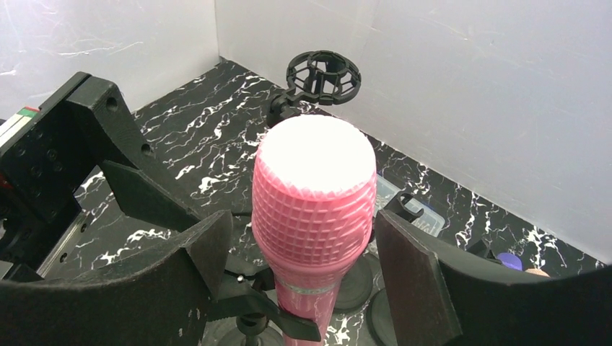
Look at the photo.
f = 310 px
the pink microphone at pixel (314, 194) sideways correction	Right: 0.4 cm.
range to the pink microphone at pixel (314, 194)	8.8 cm.
